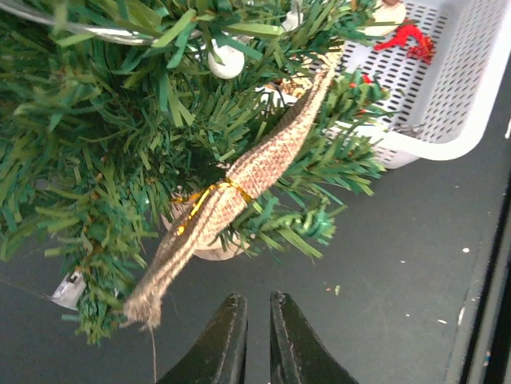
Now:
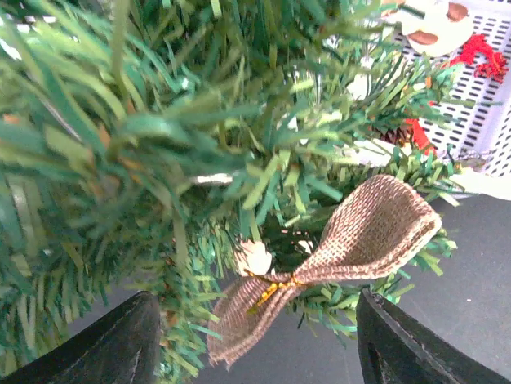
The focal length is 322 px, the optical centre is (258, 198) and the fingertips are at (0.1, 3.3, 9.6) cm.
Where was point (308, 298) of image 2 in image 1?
[241, 225]
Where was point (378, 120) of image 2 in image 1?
[306, 48]
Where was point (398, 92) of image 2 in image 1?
[326, 16]
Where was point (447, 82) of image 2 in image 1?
[370, 4]
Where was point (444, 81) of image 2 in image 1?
[368, 2]
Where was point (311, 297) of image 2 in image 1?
[244, 223]
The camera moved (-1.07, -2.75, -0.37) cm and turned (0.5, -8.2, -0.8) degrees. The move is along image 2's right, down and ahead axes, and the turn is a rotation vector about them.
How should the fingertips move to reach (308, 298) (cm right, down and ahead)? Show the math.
In image 1: (241, 225)
Lens distortion: small
Corrected for the turn = (241, 225) rotated by (-0.5, 8.2, 0.8) degrees = (287, 228)
Disparity in y = 228 - 298 = -70 px
Pixels from centre = 228 - 198 = 30 px
Depth = (focal length × move down - pixels from centre × move ahead) / disparity = (322 × (-2.75) - 30 × (-0.37)) / (-70) = (-885.5 - (-11.1)) / (-70) = -874.4 / (-70) = 12.5 cm
Right of the camera = (x - centre x) × depth / focal length = (308 - 258) × 12.5 / 322 = 1.9 cm
Down from the camera = (y - centre y) × depth / focal length = (298 - 198) × 12.5 / 322 = 3.9 cm
From the fingertips = (right, down, depth) - fingertips = (1.9, 3.9, 12.5) - (0.1, 3.3, 9.6) = (1.8, 0.6, 2.9) cm
Between the fingers? no
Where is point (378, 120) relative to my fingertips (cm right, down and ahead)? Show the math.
In image 1: (306, 48)
Lens distortion: small
Corrected for the turn = (306, 48) rotated by (-0.5, 8.2, 0.8) degrees = (356, 48)
Disparity in y = 48 - 120 = -72 px
Pixels from centre = 48 - 198 = -150 px
Depth = (focal length × move down - pixels from centre × move ahead) / disparity = (322 × (-2.75) - (-150) × (-0.37)) / (-72) = (-885.5 - 55.5) / (-72) = -941 / (-72) = 13.1 cm
Right of the camera = (x - centre x) × depth / focal length = (378 - 258) × 13.1 / 322 = 4.9 cm
Down from the camera = (y - centre y) × depth / focal length = (120 - 198) × 13.1 / 322 = -3.2 cm
From the fingertips = (right, down, depth) - fingertips = (4.9, -3.2, 13.1) - (0.1, 3.3, 9.6) = (4.8, -6.5, 3.5) cm
Between the fingers? no
